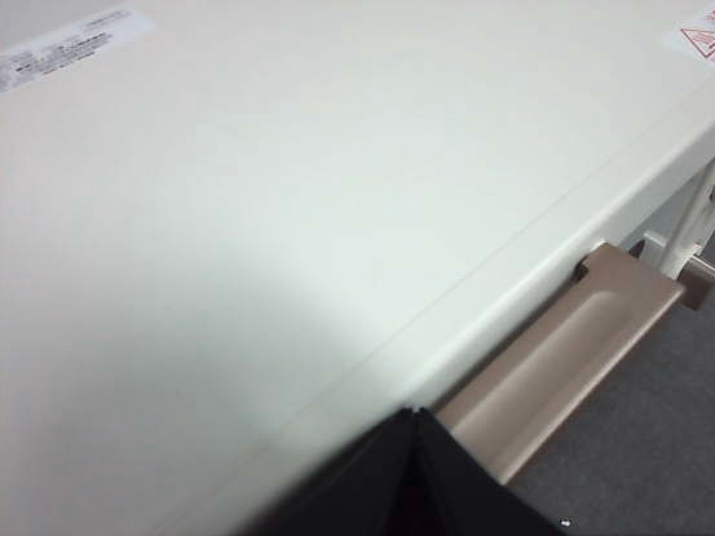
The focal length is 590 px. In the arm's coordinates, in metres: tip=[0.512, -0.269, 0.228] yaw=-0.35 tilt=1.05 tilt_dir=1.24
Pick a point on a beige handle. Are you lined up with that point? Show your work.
Beige handle: pixel (559, 355)
Spot straight below the gripper: (418, 451)
Offset right in the image ~ 0.036 m
Offset up in the image ~ 0.031 m
Image right, in the arm's axes = (cos(yaw), sin(yaw)) = (cos(-0.35), sin(-0.35)) = (0.939, -0.343)
Image up, in the arm's axes = (-sin(yaw), cos(yaw)) = (0.343, 0.939)
Move = offset right * image right + offset up * image up = 0.036 * (0.939, -0.343) + 0.031 * (0.343, 0.939) = (0.044, 0.017) m
New position = tip + move = (0.512, -0.269) + (0.044, 0.017) = (0.556, -0.252) m
Length of the move = sqrt(0.044**2 + 0.017**2) = 0.047 m
Lined up (within 0.02 m)? 0.047 >= 0.02, so no
